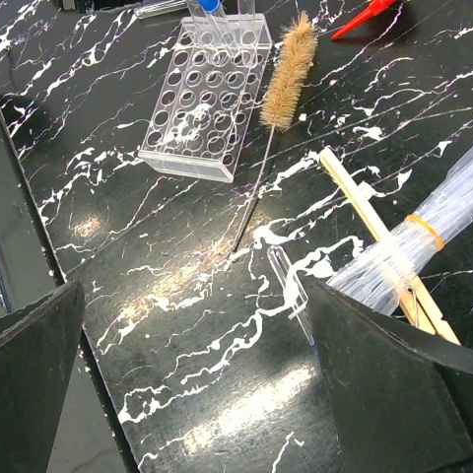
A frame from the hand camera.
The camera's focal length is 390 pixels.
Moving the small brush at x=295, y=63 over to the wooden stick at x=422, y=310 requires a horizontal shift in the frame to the right.
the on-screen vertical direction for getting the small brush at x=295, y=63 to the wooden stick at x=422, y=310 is down
